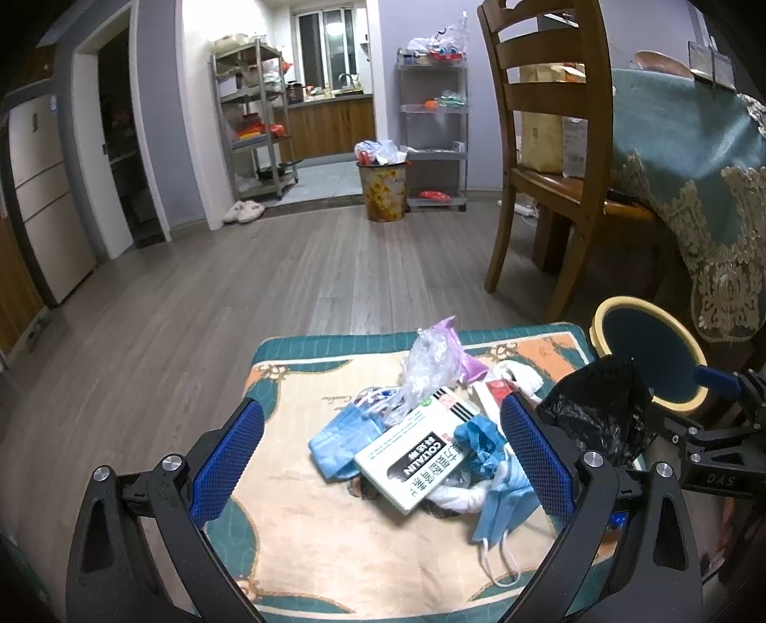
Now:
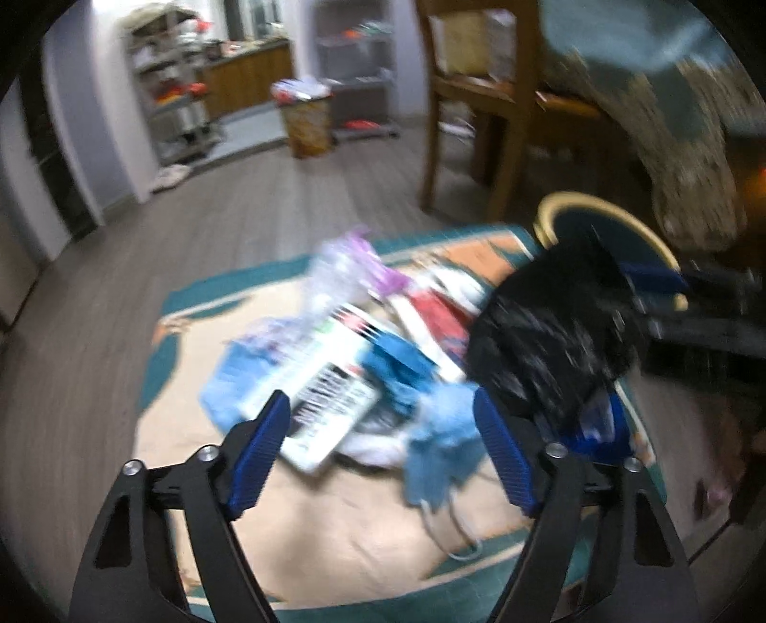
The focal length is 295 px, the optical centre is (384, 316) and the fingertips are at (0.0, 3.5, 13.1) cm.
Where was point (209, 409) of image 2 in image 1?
[315, 454]
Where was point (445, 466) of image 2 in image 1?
[510, 512]
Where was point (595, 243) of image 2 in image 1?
[631, 367]
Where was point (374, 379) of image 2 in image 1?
[463, 447]
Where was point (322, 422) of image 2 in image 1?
[424, 476]
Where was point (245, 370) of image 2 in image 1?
[357, 428]
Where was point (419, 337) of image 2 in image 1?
[493, 416]
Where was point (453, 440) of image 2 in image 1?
[520, 492]
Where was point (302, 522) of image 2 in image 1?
[383, 550]
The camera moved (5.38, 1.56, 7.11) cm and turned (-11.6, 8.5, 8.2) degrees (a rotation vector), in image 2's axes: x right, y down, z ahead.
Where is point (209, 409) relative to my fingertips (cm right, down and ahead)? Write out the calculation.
Same point in image 1: (315, 454)
Lens distortion: too large to triangulate
Estimated depth ≈ 20.3 cm
Right of the camera ≈ -14.4 cm
Down from the camera ≈ 7.7 cm
Offset = (right, down, depth) − fingertips = (-14.4, 7.7, 20.3) − (0.0, 3.5, 13.1) = (-14.4, 4.2, 7.2) cm
Would the fingertips close on that exact spot? no
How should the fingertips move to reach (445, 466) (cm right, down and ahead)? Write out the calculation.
Same point in image 1: (510, 512)
Lens distortion: too large to triangulate
Estimated depth ≈ 15.4 cm
Right of the camera ≈ 3.6 cm
Down from the camera ≈ 8.8 cm
Offset = (right, down, depth) − fingertips = (3.6, 8.8, 15.4) − (0.0, 3.5, 13.1) = (3.6, 5.3, 2.3) cm
Would the fingertips close on that exact spot? no
